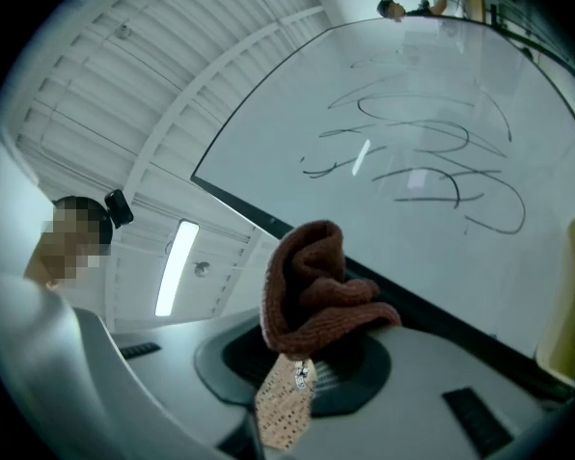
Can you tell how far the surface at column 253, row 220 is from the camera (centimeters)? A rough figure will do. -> 18cm.
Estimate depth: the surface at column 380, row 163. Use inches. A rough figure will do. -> 4in.
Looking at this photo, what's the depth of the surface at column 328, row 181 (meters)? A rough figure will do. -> 0.14m.
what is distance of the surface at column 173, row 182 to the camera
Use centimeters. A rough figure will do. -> 121cm.
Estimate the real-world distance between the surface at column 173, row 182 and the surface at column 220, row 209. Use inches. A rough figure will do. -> 25in.
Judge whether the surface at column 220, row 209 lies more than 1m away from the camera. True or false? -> True.
